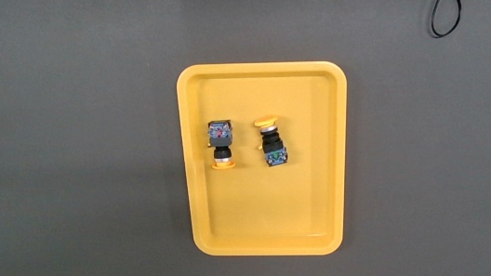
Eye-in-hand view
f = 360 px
Prompt: For this image, determine the depth of the yellow tray. (Unit: millimetres)
Response: 653 mm

Prompt: What's the minimum gripper opening that fits around the yellow tray? (Unit: millimetres)
Response: 265 mm

